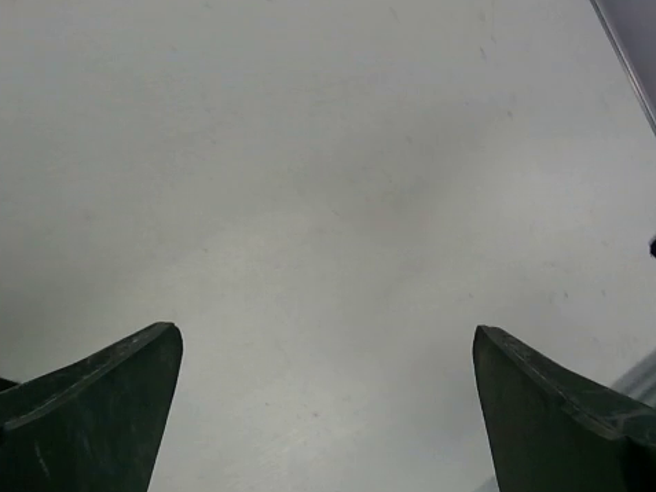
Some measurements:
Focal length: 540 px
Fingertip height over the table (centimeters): 28.6
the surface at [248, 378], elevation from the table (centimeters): 0.0
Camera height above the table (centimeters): 42.8
